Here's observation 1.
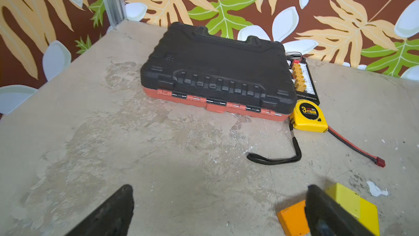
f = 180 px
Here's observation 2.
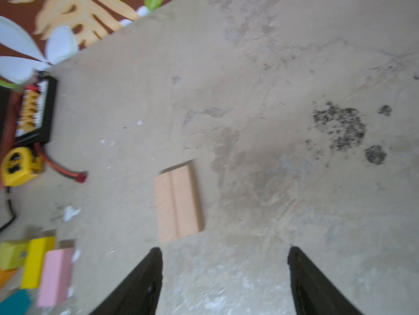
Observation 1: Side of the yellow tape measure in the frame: right.
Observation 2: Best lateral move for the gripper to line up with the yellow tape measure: left.
